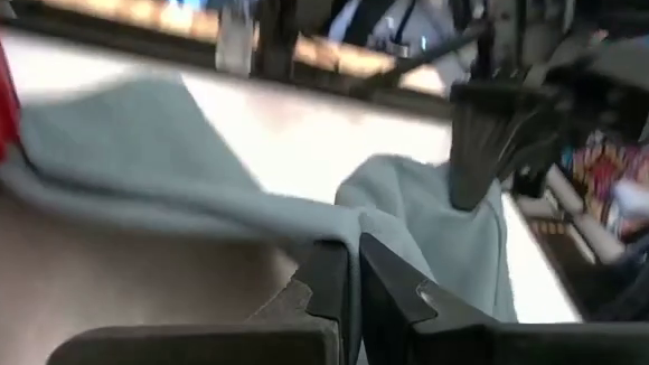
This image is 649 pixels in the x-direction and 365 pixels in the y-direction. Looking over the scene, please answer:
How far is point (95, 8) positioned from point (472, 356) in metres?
0.68

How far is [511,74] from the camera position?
223 millimetres

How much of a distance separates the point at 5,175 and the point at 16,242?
56 millimetres

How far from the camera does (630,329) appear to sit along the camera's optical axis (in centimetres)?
3.5

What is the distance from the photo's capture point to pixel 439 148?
62.6 centimetres

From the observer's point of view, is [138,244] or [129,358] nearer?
[129,358]

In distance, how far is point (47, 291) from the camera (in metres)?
0.27

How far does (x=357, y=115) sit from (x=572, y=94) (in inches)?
15.12

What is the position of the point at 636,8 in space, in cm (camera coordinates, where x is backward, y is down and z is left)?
(-23.8, -11.2, -20.1)

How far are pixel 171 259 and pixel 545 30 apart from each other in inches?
12.96

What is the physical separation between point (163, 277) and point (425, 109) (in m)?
0.53

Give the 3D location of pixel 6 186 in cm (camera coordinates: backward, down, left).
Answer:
(-29.6, 0.3, 26.9)

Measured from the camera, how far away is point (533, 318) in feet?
1.40

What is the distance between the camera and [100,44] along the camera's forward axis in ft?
1.66

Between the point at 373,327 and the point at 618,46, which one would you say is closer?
the point at 373,327

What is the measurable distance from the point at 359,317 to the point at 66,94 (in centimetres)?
48.3

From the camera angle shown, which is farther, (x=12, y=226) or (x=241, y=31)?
(x=241, y=31)

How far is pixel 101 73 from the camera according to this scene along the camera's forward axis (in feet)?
1.54

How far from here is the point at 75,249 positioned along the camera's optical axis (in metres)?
0.30

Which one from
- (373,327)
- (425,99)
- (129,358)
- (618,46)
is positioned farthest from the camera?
(425,99)

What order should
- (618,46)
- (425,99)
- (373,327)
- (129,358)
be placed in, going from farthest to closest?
(425,99), (618,46), (373,327), (129,358)

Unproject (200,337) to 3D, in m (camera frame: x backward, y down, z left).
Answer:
(-0.034, 0.015, 0.012)

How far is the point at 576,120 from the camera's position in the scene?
0.804 feet
